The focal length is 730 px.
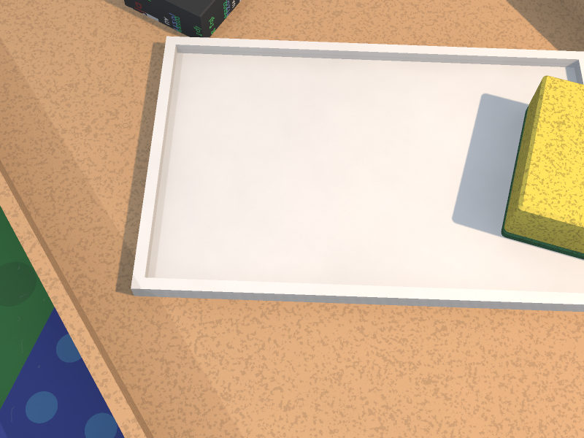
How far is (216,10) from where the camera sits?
1.604ft

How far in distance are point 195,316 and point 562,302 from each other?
0.205 m

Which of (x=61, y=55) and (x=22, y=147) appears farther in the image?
(x=61, y=55)

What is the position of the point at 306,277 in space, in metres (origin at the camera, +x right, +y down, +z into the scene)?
(0.008, 0.034, 0.416)

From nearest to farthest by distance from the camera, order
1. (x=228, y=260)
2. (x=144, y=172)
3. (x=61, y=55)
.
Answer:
(x=228, y=260)
(x=144, y=172)
(x=61, y=55)

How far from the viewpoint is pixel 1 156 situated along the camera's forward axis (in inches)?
17.83

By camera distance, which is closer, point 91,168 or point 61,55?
point 91,168

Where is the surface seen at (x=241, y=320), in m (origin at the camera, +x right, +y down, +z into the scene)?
(-0.028, 0.057, 0.407)

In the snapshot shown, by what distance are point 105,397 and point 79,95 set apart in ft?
0.766

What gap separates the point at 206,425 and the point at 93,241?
12.8 cm

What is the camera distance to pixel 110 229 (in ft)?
1.415

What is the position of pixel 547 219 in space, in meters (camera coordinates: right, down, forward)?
(0.141, 0.000, 0.399)

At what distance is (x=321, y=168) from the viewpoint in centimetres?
45.0

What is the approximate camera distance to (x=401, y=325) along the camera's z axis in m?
0.408

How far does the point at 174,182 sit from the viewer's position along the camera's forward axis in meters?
0.443

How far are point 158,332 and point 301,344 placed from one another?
79 mm

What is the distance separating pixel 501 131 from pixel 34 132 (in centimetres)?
29.8

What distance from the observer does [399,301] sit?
0.407 m

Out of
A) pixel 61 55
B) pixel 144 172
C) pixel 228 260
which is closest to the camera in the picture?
pixel 228 260

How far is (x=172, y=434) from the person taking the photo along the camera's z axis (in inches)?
14.87

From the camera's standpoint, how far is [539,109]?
1.408 ft

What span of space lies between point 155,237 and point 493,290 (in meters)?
0.196
